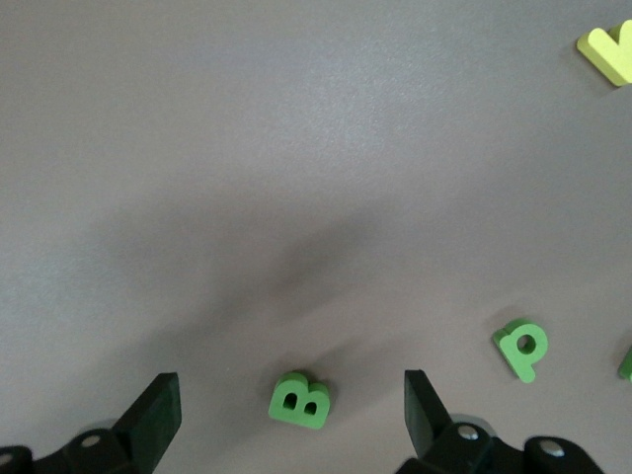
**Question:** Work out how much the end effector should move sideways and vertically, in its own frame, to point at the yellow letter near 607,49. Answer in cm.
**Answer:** Right: 15.0 centimetres, up: 14.7 centimetres

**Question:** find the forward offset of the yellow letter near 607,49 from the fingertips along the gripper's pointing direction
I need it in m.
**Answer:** 0.034 metres

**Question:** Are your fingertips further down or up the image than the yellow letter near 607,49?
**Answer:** Down

